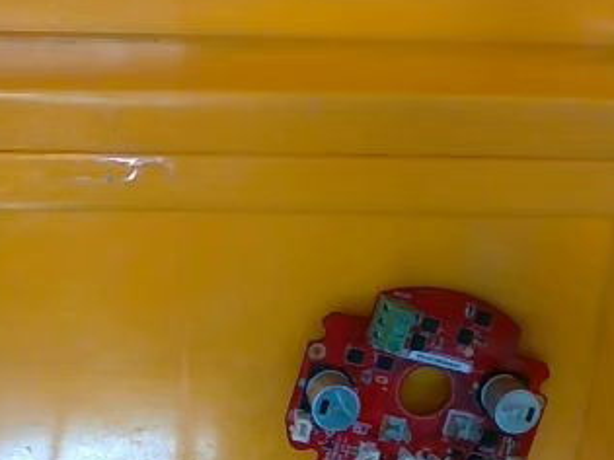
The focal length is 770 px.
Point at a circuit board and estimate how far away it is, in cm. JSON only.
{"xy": [353, 398], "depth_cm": 25.2}
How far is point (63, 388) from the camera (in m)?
0.273
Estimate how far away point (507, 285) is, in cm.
26.7
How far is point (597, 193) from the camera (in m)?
0.188
